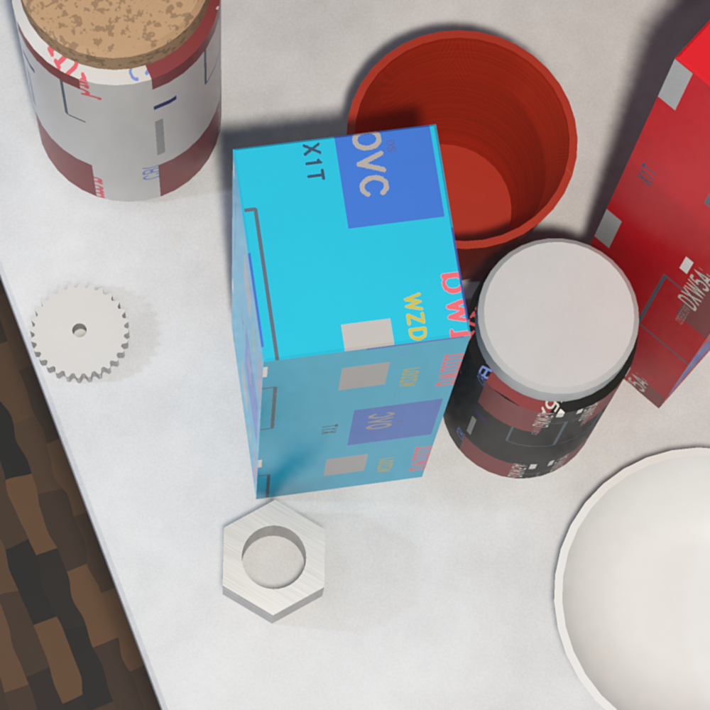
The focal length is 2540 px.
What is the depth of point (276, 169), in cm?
80.6
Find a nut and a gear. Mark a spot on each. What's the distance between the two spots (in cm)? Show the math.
Nut: at (286, 528), depth ≈ 96.7 cm
Gear: at (86, 348), depth ≈ 99.3 cm
Difference in the image plane ≈ 10.5 cm
Depth difference = 99.3 - 96.7 = 2.6 cm
Distance = √(difference in the image plane² + depth difference²) = √(10.5² + 2.6²) = 10.8 cm
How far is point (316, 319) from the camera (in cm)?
79.4
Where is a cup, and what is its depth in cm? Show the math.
Position in the image: (479, 132)
Edge pixels: (402, 44), (541, 220)
Size in pixels = √((541 - 402)² + (220 - 44)²) = 224 px
Real size ≈ 8.6 cm
Depth = focal length · real size / size in pixels = 2540 · 8.6 / 224 = 97.5 cm
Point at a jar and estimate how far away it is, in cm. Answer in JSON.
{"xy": [542, 357], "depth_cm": 87.3}
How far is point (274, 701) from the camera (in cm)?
96.9
